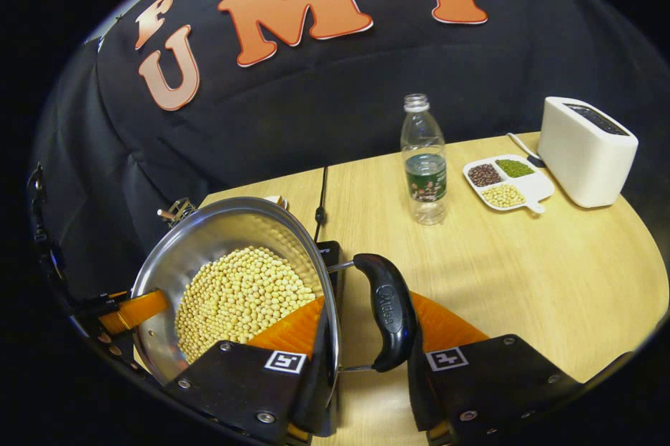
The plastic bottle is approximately 0.053 m in width.
